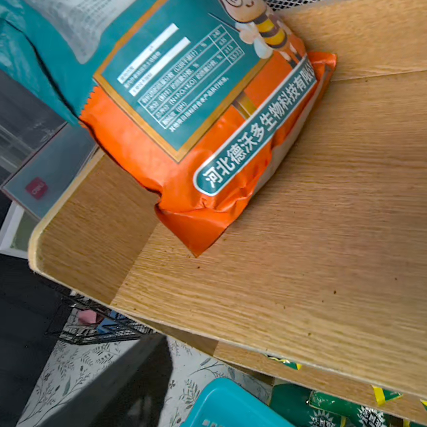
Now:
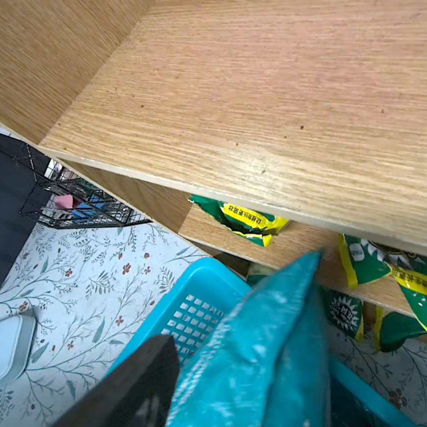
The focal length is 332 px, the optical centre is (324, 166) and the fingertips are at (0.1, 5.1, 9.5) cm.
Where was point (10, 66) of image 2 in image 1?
[93, 246]
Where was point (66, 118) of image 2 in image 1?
[131, 277]
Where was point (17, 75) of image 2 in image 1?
[98, 251]
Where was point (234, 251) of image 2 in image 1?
[267, 371]
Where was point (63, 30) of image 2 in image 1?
[131, 205]
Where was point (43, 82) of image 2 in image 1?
[115, 251]
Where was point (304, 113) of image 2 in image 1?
[335, 278]
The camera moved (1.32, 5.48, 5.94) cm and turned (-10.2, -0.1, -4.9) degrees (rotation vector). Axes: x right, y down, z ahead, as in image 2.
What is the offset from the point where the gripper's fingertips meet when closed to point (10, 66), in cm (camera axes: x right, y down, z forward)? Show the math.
Match in image 1: (93, 246)
Lens distortion: small, but non-square pixels can throw off triangulation
Estimated depth: about 20.8 cm
Right of the camera: about -19.8 cm
Down from the camera: about -5.8 cm
Offset = (right, down, depth) - fingertips = (-19.8, -5.8, 20.8) - (0.1, 5.1, 9.5) = (-19.9, -10.9, 11.3) cm
Between the fingers? no
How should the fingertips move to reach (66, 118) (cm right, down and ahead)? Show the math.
Match in image 1: (131, 277)
Lens distortion: small, but non-square pixels can throw off triangulation
Estimated depth: about 23.3 cm
Right of the camera: about -18.2 cm
Down from the camera: about -3.1 cm
Offset = (right, down, depth) - fingertips = (-18.2, -3.1, 23.3) - (0.1, 5.1, 9.5) = (-18.3, -8.2, 13.8) cm
Between the fingers? no
